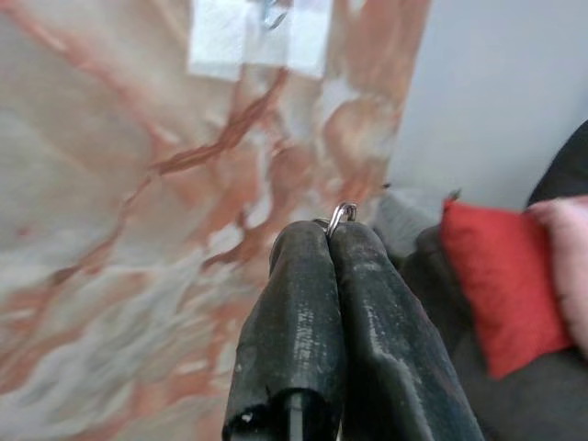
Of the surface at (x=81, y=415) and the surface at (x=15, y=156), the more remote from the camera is the surface at (x=81, y=415).
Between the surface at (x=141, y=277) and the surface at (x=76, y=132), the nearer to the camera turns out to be the surface at (x=76, y=132).
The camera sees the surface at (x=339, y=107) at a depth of 30 centimeters.
